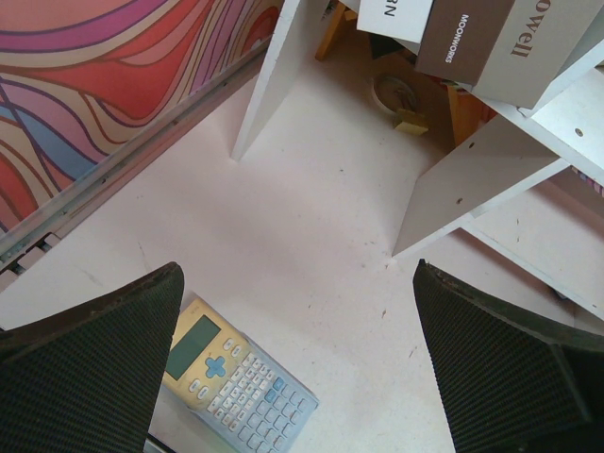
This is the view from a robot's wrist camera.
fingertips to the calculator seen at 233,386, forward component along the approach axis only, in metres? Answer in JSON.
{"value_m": 0.022}
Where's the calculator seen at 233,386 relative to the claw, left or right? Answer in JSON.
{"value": "left"}
